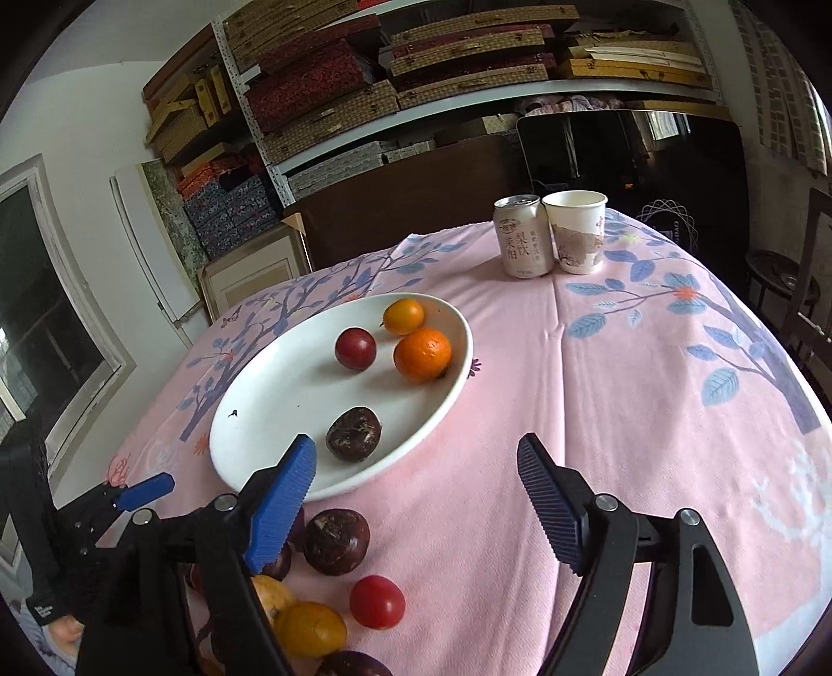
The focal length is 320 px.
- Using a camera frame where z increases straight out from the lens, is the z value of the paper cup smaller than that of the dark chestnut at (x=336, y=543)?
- no
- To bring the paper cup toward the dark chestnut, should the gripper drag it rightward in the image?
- no
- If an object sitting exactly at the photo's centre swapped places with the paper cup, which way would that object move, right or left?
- right
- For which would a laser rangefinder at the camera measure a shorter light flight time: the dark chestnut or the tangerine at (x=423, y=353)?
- the dark chestnut
